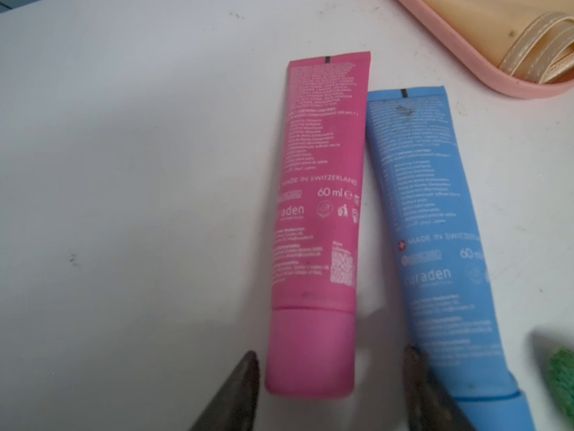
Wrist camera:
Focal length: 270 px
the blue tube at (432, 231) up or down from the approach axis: up
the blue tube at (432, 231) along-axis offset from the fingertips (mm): 23
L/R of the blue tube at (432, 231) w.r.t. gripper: right
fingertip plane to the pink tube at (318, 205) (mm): 29
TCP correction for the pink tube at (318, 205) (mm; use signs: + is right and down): (-4, -43)
